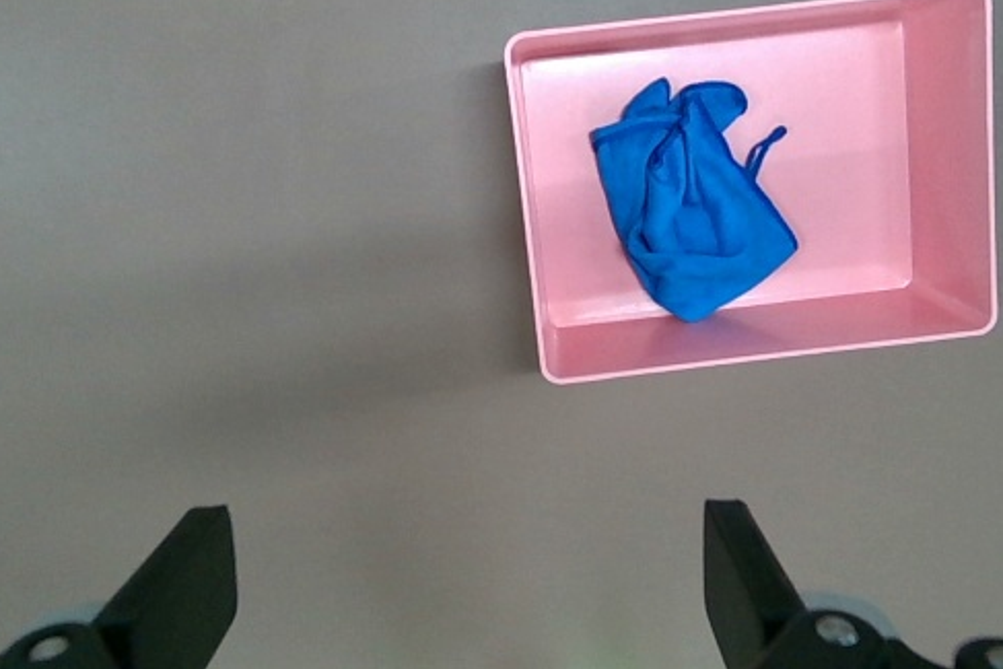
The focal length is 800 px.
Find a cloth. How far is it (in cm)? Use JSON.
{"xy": [686, 215], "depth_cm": 61.5}
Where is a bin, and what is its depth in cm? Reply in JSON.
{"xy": [938, 143], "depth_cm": 59.4}
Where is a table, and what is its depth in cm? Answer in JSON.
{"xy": [468, 523], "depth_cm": 68.1}
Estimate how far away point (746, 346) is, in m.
0.582
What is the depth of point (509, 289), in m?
0.646
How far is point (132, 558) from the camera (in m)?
0.684
